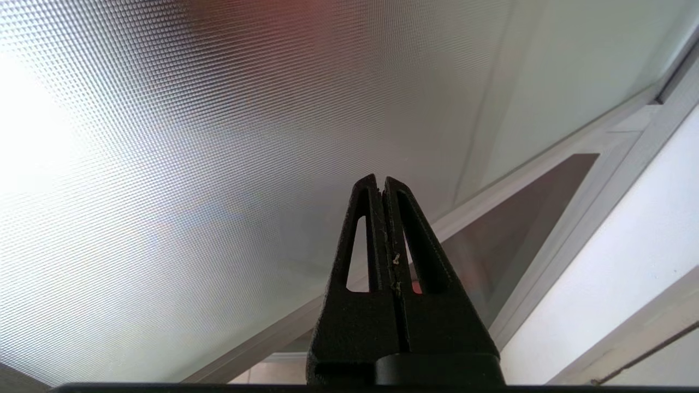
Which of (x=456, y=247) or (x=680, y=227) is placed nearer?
(x=680, y=227)

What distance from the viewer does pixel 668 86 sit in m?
0.401

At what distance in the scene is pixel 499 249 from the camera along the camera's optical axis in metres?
0.637

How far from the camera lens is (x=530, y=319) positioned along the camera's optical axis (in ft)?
2.739

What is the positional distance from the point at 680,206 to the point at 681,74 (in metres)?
0.169

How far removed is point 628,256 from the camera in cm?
53.4

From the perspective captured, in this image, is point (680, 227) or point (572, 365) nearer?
point (680, 227)

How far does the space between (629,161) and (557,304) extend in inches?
14.22

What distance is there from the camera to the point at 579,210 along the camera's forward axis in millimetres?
566

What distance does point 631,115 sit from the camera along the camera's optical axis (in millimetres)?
433

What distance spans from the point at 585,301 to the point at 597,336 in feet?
0.195

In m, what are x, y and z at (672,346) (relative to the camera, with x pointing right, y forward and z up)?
(0.452, 0.497, -0.214)

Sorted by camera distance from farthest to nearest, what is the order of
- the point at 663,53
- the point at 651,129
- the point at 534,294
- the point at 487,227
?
the point at 534,294
the point at 487,227
the point at 651,129
the point at 663,53

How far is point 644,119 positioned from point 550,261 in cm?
32.1

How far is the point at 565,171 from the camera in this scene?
501mm

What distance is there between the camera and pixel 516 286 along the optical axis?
73.6 cm

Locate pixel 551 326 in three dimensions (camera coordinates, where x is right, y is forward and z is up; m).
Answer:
(0.422, 0.744, -0.276)

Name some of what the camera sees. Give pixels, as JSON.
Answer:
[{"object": "door", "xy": [191, 164]}]
